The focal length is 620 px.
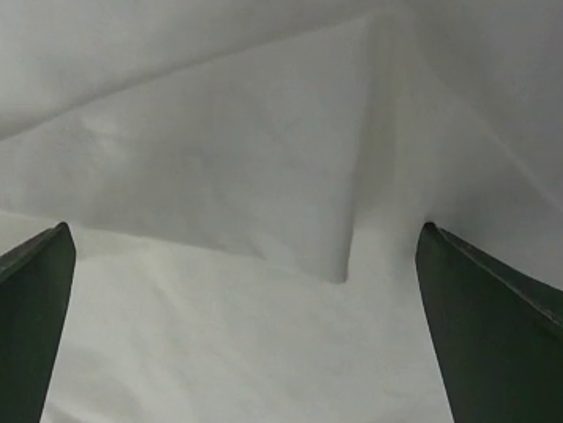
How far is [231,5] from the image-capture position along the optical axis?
143 millimetres

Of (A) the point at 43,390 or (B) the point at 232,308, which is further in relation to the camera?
(B) the point at 232,308

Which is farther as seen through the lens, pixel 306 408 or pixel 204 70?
pixel 306 408

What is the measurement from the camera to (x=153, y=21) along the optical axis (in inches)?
5.93

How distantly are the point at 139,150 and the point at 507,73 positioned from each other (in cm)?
9.6

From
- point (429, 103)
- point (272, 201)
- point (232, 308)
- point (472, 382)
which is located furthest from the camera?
point (232, 308)

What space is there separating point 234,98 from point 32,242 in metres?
0.059

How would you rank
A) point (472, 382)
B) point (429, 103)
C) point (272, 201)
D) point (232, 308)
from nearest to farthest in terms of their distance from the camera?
1. point (472, 382)
2. point (429, 103)
3. point (272, 201)
4. point (232, 308)

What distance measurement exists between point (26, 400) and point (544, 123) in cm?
12.2

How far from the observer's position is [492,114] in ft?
0.455

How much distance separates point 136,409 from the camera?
0.718 ft

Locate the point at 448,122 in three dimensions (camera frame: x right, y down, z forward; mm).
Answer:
(38, -21, 142)

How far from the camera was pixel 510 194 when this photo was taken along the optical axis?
0.146m

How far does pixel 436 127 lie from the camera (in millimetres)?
144

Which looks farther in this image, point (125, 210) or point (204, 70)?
point (125, 210)

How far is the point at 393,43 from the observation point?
137 mm

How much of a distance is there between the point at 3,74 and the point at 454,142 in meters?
0.125

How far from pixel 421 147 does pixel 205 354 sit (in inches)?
3.81

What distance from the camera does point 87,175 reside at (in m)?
0.178

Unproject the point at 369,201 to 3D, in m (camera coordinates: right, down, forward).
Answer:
(0.022, -0.003, 0.157)

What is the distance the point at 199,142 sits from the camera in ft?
0.534

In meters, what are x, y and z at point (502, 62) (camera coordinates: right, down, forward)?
(0.048, -0.032, 0.133)

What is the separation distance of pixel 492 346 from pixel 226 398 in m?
0.114
